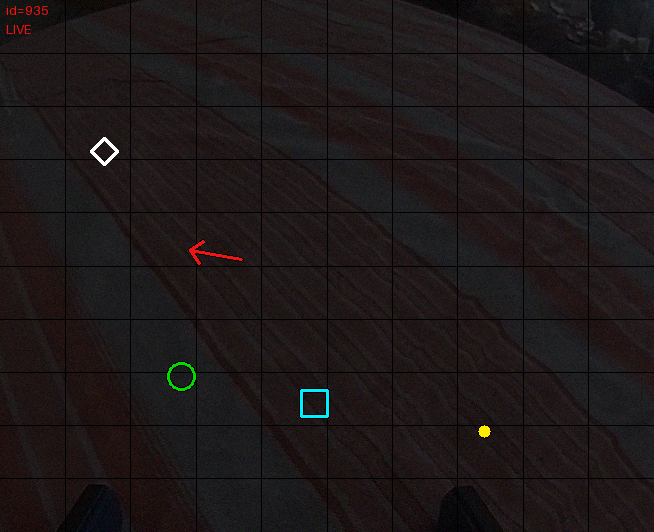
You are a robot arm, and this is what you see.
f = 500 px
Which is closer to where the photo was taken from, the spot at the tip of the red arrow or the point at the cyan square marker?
the point at the cyan square marker
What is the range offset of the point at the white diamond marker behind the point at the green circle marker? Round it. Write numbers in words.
ten centimetres
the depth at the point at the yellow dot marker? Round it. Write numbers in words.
thirteen centimetres
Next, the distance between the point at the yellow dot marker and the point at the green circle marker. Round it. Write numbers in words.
nine centimetres
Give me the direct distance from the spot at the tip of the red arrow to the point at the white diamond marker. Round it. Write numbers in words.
ten centimetres
